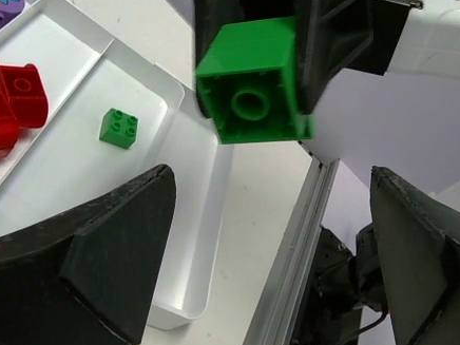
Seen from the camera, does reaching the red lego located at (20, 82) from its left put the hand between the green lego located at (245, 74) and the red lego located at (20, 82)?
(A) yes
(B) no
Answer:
(B)
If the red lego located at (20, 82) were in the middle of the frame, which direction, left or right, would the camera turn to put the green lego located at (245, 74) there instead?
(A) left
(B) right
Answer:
(B)
